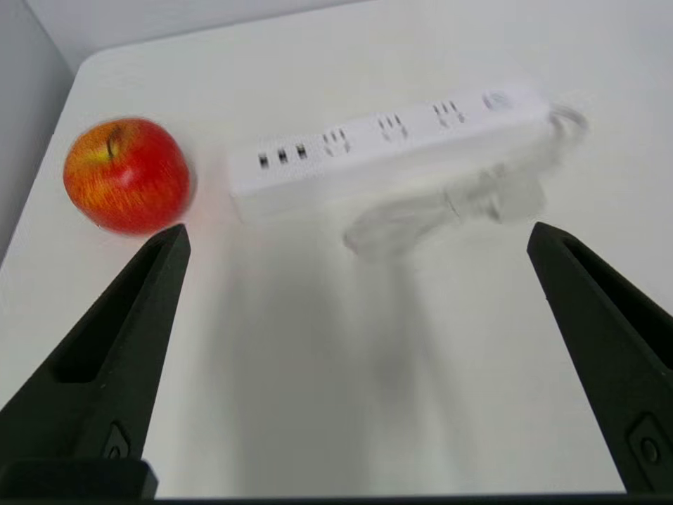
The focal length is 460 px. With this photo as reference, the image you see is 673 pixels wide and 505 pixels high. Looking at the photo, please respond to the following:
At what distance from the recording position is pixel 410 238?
1.013ft

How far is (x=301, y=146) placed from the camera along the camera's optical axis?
33.0cm

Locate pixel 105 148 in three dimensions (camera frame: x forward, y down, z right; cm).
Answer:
(29.3, -6.8, -15.1)

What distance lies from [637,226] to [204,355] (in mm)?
288

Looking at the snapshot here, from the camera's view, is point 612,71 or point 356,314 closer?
point 356,314

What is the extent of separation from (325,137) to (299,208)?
0.06 m

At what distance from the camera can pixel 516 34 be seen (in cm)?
42.7

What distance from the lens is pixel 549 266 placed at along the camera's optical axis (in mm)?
114

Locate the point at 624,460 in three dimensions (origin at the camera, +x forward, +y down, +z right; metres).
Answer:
(0.084, 0.039, 0.054)

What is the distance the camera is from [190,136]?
0.40 meters

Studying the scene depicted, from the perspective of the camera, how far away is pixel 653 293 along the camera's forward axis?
266 millimetres

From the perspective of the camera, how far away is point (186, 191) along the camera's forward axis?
32.7cm

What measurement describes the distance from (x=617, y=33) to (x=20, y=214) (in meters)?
0.55

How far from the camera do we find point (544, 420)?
0.767ft

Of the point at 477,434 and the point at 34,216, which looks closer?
the point at 477,434

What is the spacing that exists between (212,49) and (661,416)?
50.5 centimetres

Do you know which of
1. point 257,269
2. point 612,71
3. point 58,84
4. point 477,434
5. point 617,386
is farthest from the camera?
point 58,84

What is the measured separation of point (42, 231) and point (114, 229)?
93 mm

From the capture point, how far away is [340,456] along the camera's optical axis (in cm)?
23.6

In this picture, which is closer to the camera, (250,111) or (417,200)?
(417,200)

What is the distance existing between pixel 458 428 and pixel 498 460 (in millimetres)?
24

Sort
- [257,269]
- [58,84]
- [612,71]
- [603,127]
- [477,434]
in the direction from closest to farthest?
1. [477,434]
2. [257,269]
3. [603,127]
4. [612,71]
5. [58,84]

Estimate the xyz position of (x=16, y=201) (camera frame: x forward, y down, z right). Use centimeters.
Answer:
(38.6, -4.4, -27.7)
